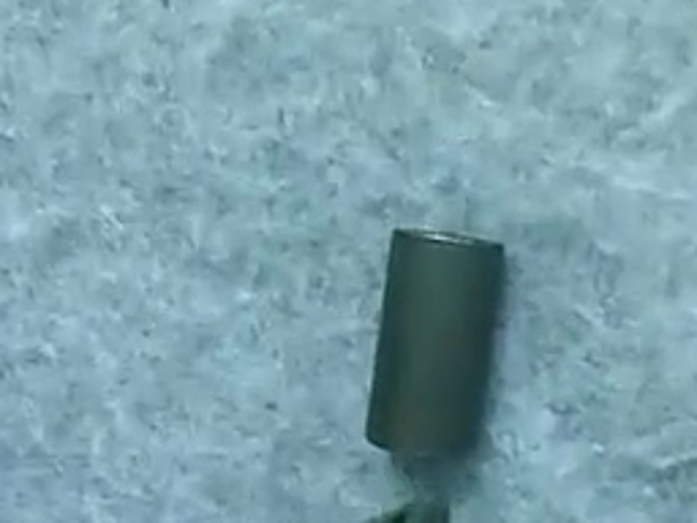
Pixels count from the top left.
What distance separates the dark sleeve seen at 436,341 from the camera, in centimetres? 18.6 cm
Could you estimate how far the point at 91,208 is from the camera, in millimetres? 232 mm
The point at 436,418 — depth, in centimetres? 18.7 cm
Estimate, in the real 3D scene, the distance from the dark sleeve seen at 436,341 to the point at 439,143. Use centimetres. 3.5 cm
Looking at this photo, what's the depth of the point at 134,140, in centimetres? 22.8 cm
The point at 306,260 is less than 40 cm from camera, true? yes
